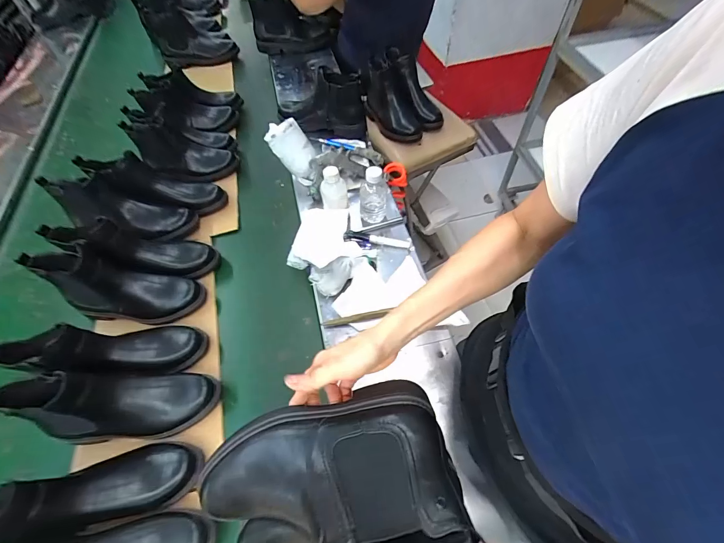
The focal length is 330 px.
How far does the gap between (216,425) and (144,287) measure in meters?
0.320

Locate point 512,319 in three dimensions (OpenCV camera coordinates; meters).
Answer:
(0.184, 0.059, 0.408)

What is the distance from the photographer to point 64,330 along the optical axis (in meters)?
0.539

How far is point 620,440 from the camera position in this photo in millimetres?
200

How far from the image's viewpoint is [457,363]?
0.588 m

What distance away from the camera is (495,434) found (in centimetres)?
37.2

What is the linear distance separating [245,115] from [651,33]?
4.743ft

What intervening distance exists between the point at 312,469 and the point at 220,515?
0.136 m

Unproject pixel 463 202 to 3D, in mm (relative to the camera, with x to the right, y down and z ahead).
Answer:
(666, -457, 2188)

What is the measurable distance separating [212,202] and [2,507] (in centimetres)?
64.4

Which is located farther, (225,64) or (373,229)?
(225,64)

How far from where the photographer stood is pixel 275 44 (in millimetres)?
1267

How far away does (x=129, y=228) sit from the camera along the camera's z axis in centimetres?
76.2

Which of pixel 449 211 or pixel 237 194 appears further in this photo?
pixel 449 211

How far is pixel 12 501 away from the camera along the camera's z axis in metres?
0.404

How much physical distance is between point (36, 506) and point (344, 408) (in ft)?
1.369

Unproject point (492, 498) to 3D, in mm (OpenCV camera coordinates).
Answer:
(188, 328, 479)

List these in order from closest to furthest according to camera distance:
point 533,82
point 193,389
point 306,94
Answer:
point 193,389 → point 306,94 → point 533,82

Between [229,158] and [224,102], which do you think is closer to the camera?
[229,158]

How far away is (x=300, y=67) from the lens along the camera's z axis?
1.364 m

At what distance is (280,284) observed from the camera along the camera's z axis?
2.555 ft

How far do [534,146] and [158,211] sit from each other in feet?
4.899

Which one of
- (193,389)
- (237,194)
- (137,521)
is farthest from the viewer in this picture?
(237,194)
